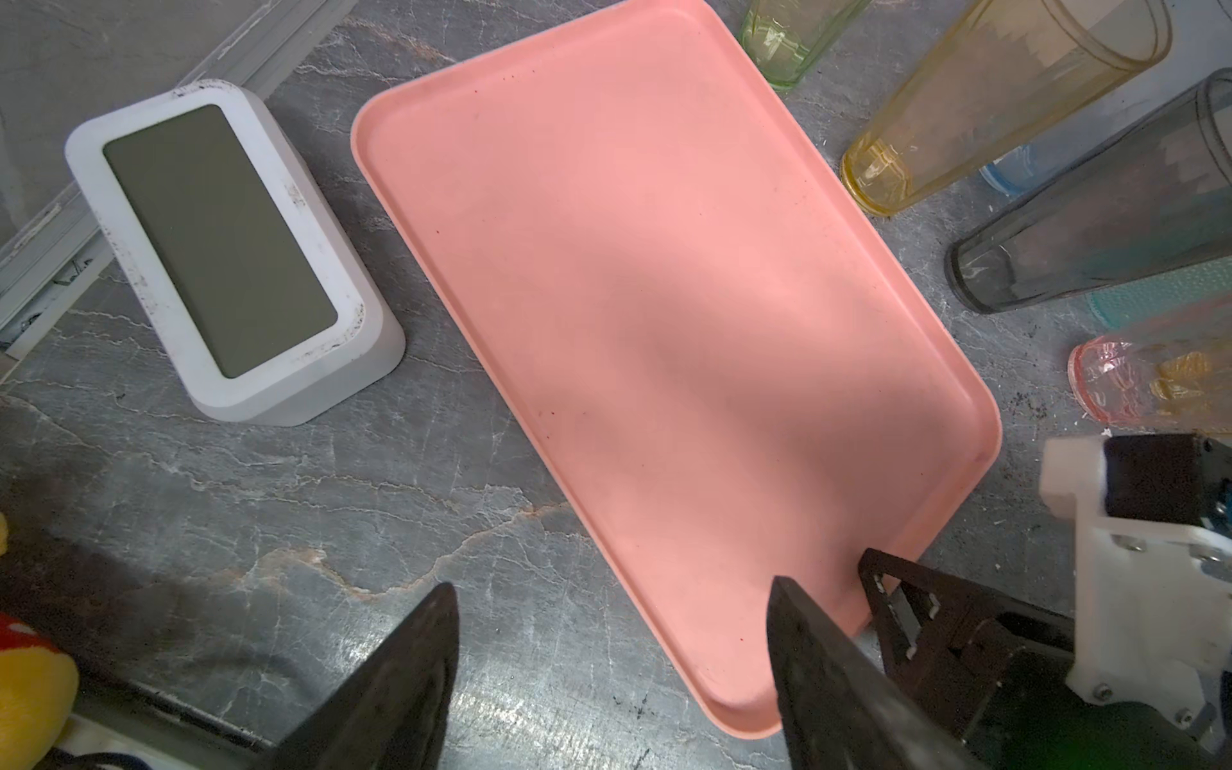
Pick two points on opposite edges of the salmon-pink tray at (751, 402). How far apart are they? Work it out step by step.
Real size ~ 37.0 cm
Edges: (520, 41), (856, 566)
Size in pixels = sqrt((856 - 520)**2 + (566 - 41)**2) = 623 px
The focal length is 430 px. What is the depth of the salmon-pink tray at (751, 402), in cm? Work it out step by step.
Depth = focal length * real size / size in pixels = 430 * 37.0 / 623 = 25.5 cm
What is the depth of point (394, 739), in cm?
7.2
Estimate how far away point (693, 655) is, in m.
0.225
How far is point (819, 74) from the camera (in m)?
0.351
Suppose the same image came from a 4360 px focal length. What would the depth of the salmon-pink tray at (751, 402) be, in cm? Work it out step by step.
Depth = focal length * real size / size in pixels = 4360 * 37.0 / 623 = 258.9 cm
